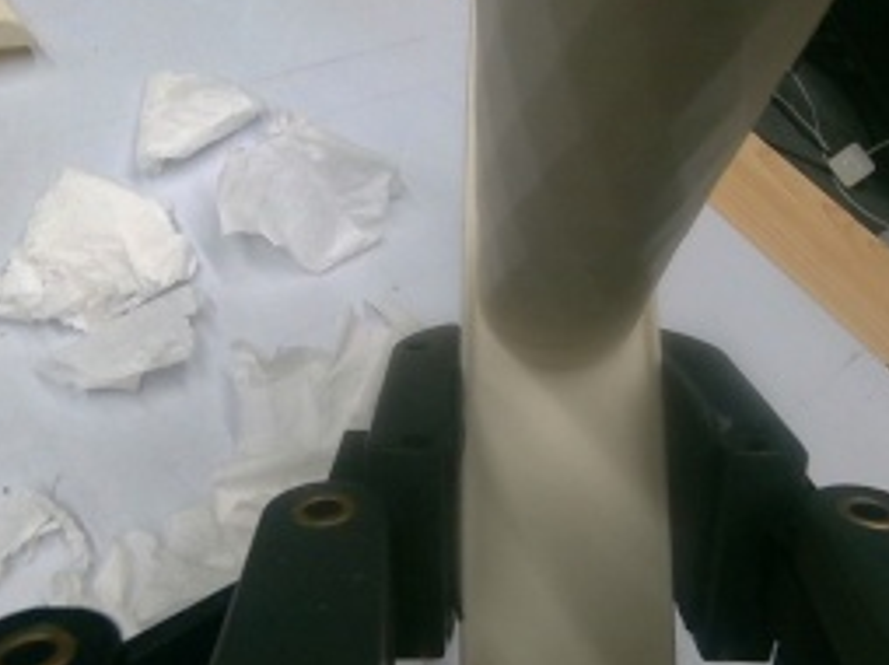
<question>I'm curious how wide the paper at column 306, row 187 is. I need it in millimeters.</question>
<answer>64 mm</answer>
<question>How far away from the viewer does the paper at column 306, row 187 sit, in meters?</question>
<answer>0.289 m</answer>
